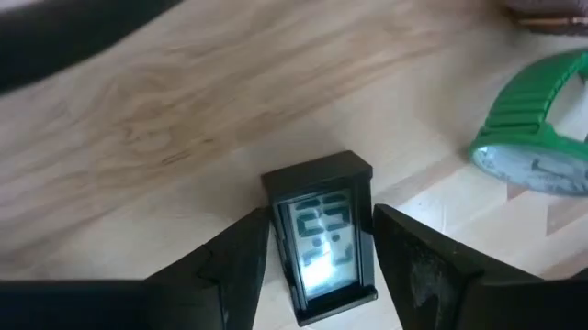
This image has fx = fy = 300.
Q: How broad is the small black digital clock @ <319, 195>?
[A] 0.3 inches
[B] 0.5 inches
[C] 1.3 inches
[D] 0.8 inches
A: [C]
